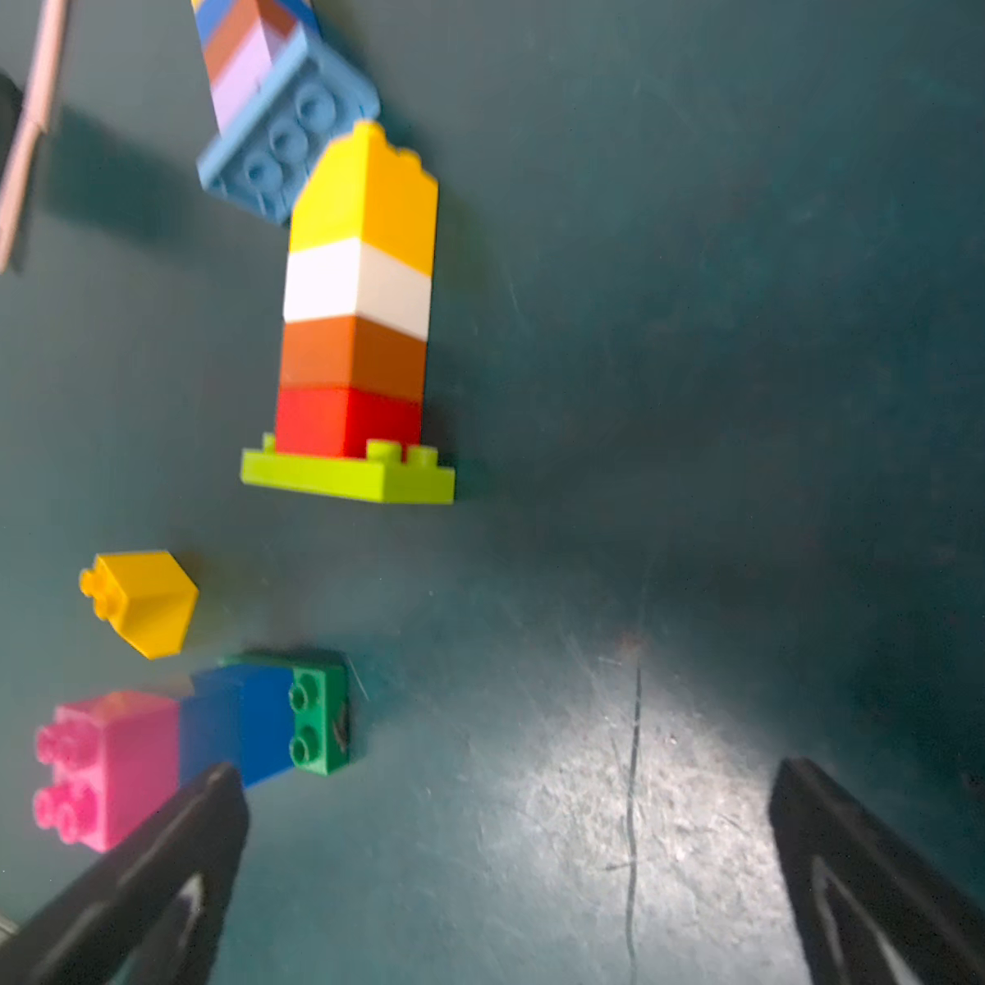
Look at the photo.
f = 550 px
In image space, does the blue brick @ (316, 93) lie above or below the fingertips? above
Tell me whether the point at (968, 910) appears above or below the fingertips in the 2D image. below
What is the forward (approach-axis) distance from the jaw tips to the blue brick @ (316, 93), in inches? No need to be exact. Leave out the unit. 6
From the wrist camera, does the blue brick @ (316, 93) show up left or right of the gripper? left
